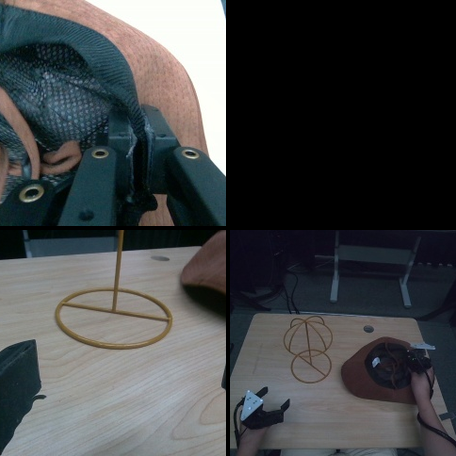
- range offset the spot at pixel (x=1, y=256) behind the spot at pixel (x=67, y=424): 128 centimeters.
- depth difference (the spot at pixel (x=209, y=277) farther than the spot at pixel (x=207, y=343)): 5 centimeters.
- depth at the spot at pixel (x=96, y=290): 35 centimeters.
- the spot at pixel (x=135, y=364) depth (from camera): 21 centimeters.
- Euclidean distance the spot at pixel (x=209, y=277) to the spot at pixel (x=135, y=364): 19 centimeters.
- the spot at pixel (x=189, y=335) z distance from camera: 26 centimeters.
